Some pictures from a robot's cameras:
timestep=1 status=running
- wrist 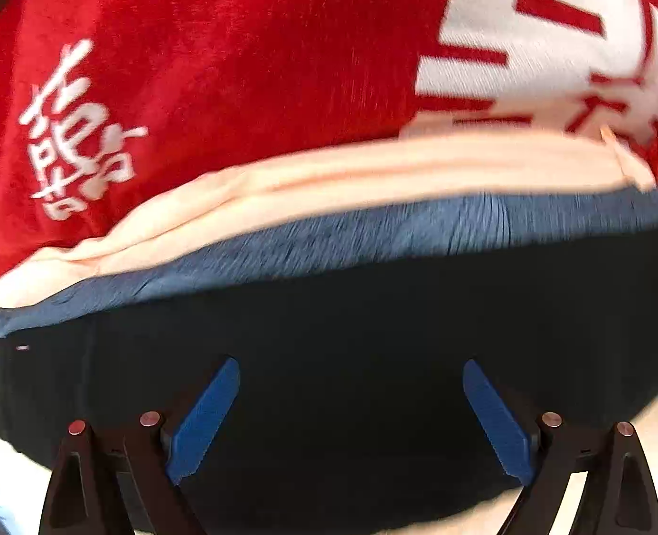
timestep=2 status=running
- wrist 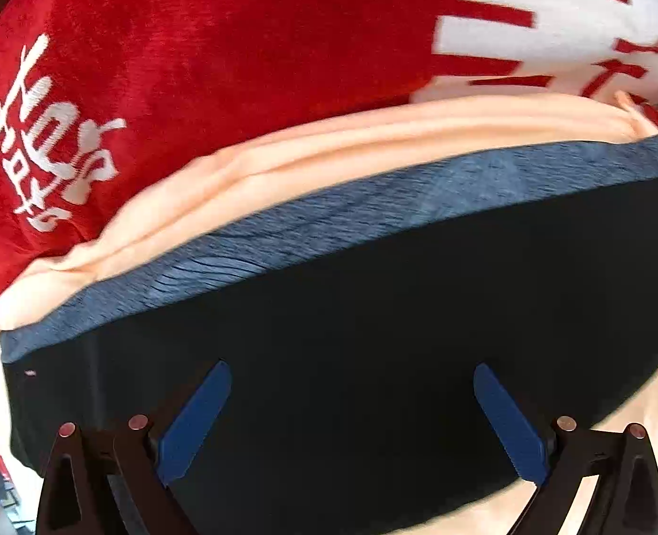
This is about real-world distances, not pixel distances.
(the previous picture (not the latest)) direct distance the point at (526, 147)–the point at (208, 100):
0.214 meters
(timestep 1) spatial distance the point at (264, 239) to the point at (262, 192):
0.035 meters
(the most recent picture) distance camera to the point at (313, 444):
0.160 meters
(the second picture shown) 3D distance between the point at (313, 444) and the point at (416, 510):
0.082 meters
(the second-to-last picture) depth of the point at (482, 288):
0.137 meters
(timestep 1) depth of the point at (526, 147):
0.166 meters
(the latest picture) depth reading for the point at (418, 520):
0.124 meters
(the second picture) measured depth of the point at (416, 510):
0.131 meters
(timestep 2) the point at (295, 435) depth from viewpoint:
0.164 meters
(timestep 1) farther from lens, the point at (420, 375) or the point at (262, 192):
the point at (262, 192)
